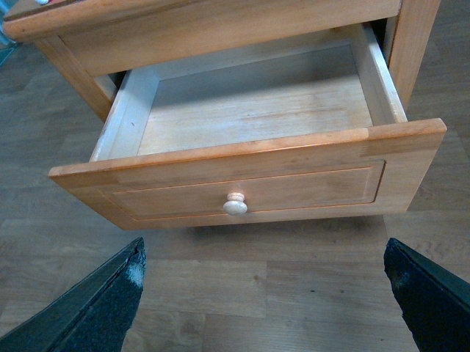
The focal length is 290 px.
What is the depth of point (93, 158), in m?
0.349
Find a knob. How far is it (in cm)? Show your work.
Position in the image: (233, 207)
Endpoints: (235, 192), (235, 215)
Span in the image = 215 - 192 = 23 px
True span ≈ 2.4 cm
Depth = focal length · true span / span in the image = 290 · 2.4 / 23 = 30.3 cm
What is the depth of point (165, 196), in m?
0.321
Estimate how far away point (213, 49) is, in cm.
34.1
